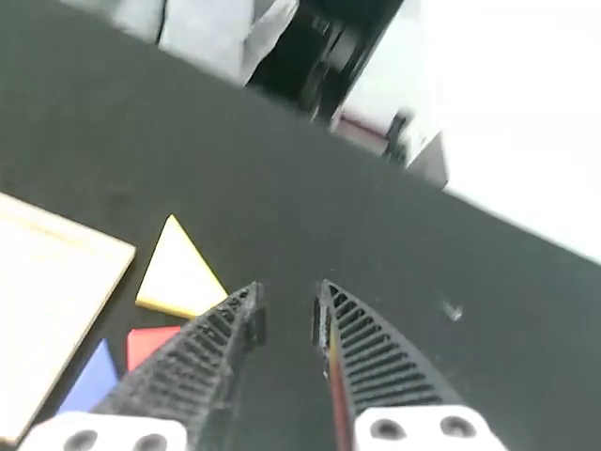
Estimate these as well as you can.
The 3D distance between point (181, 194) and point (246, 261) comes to 7.2 centimetres.
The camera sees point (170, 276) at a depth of 27.6 centimetres.
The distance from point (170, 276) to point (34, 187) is 10.6 centimetres.
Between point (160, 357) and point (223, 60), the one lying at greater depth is point (223, 60).
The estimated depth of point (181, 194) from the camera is 32.1 centimetres.
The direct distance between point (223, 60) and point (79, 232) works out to 51.0 centimetres.
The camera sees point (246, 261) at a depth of 30.6 centimetres.
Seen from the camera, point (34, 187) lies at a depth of 27.8 centimetres.
